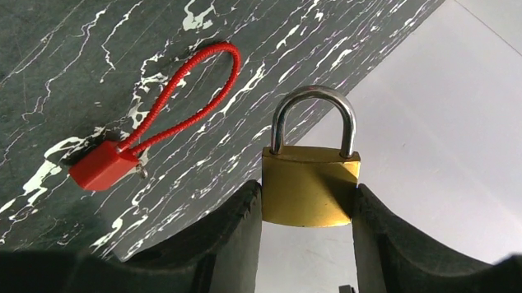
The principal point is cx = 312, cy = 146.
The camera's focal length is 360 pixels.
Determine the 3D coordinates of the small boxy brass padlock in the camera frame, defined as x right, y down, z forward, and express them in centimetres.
(-0.1, 1.0, 13.2)
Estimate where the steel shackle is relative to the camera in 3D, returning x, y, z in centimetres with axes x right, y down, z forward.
(-0.2, -1.8, 12.1)
